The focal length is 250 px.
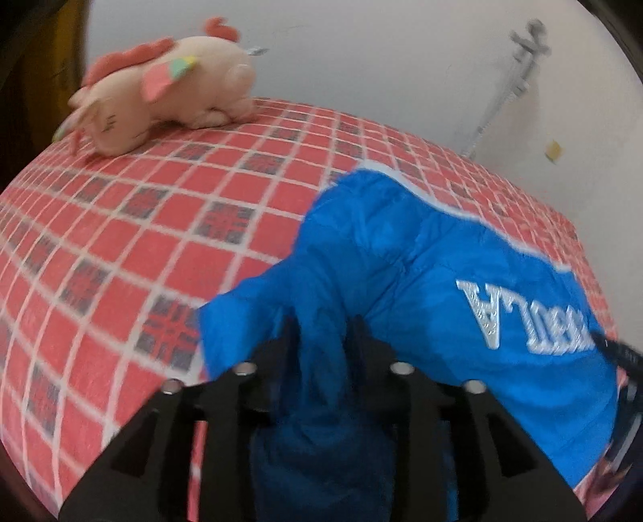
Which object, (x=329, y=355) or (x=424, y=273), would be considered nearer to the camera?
(x=329, y=355)

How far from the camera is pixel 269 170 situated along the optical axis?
24.8 centimetres

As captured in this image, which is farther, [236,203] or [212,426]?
[236,203]

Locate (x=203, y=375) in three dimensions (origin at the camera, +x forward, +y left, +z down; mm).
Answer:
(118, 68, 62)

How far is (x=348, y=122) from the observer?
1.312 feet

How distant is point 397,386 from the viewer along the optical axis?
7.4 centimetres

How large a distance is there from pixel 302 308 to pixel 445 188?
1.008 ft

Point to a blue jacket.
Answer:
(422, 265)

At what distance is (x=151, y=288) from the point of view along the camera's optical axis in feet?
0.46

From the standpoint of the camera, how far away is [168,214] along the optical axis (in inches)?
7.18

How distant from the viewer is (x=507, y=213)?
0.35m

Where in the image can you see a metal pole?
(506,88)

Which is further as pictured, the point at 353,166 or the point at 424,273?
the point at 353,166

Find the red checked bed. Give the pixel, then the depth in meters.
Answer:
(161,225), 0.174 meters

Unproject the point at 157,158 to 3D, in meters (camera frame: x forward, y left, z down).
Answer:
(0.229, 0.199, -0.129)

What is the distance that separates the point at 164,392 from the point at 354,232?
0.489 feet

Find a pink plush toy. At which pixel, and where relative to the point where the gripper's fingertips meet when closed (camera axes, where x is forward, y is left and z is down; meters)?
[169, 92], offset (0.074, 0.188, -0.246)

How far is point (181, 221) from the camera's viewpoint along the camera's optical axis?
181 mm

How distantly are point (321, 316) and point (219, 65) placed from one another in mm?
341

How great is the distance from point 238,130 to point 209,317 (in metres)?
0.29

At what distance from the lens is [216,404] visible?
6.0 cm
